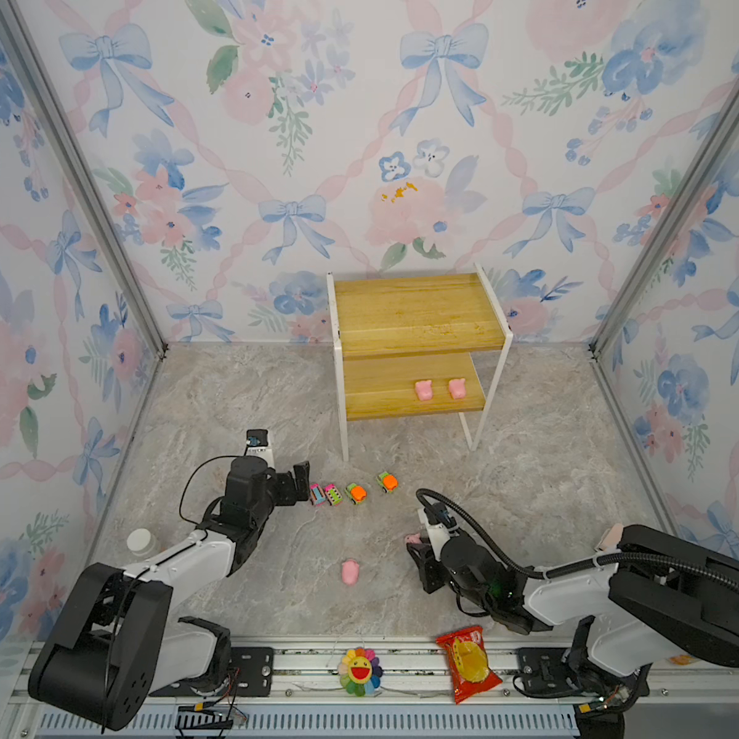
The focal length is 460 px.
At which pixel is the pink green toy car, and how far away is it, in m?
(334, 497), 0.924 m
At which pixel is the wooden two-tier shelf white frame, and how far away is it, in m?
(404, 343), 0.773 m
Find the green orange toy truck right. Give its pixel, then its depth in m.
(388, 482), 0.946 m
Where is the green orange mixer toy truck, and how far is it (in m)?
(355, 492), 0.931 m
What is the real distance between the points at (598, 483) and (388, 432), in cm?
45.7
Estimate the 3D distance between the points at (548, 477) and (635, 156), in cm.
65.5
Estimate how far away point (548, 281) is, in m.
1.106
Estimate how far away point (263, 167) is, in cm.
90.7
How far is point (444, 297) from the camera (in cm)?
84.4
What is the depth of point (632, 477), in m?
0.989
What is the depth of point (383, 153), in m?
0.883
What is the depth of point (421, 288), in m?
0.857
